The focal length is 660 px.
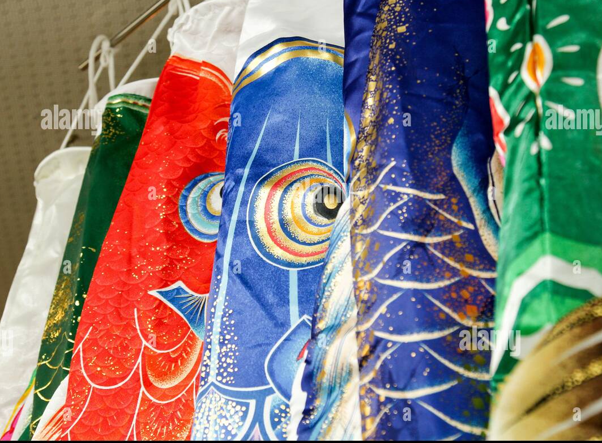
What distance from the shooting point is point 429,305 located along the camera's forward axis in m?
0.39

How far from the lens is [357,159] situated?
0.47 m

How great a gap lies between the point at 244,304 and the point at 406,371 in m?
0.22

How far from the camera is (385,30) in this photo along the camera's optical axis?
481mm

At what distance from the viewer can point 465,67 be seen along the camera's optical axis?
45 centimetres

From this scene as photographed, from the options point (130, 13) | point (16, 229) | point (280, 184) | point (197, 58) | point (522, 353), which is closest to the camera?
point (522, 353)

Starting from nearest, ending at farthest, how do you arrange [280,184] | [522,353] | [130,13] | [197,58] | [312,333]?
[522,353] < [312,333] < [280,184] < [197,58] < [130,13]

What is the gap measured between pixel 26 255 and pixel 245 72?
1.76 feet

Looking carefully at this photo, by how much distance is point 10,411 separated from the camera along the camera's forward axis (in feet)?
3.07

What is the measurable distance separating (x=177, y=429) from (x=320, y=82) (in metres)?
0.36

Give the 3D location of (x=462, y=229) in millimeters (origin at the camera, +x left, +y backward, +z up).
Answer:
(-101, -412, -5)

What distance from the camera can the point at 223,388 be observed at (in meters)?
0.54

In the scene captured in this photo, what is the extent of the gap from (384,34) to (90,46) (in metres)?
0.82

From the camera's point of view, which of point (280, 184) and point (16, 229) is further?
point (16, 229)

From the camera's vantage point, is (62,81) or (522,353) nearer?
(522,353)

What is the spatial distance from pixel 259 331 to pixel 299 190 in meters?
0.13

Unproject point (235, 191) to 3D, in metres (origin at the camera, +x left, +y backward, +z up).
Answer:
(0.06, -0.60, 0.03)

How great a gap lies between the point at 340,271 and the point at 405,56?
0.16 metres

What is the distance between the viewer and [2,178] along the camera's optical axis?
139 centimetres

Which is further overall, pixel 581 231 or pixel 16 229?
pixel 16 229

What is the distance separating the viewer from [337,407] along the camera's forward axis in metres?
0.44

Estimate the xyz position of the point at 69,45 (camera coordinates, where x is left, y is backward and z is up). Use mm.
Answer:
(397, -1153, 303)

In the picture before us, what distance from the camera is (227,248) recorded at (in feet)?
1.92
